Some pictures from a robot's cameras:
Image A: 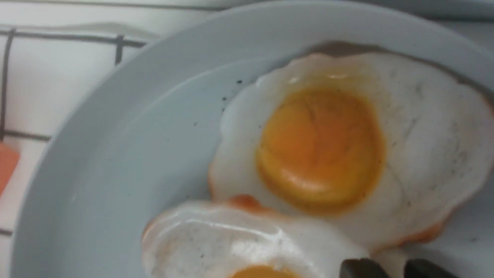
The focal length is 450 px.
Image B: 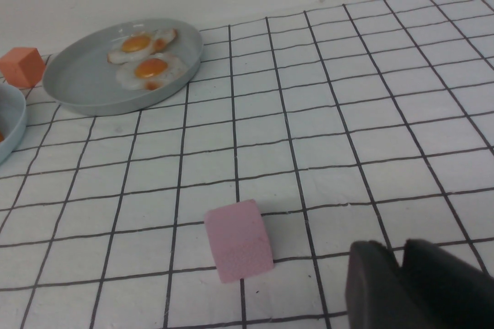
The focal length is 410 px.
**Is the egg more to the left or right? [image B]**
left

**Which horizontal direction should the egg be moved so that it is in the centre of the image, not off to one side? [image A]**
left

